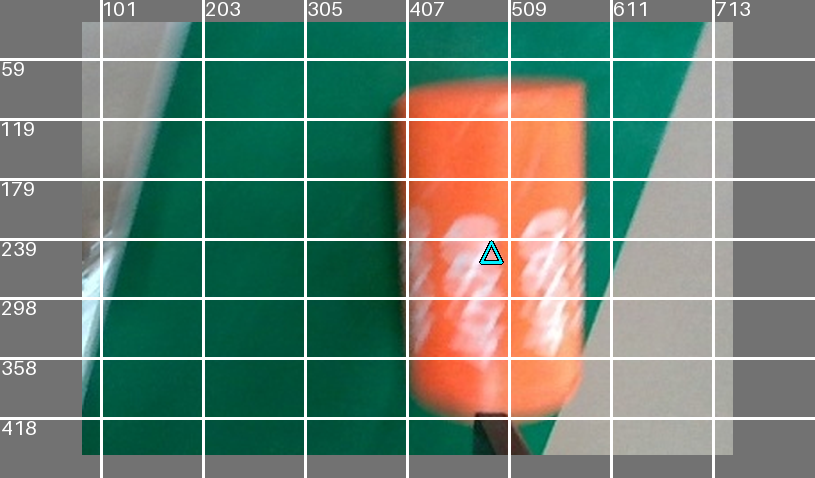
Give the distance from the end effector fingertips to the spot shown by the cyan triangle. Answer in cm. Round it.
7 centimetres

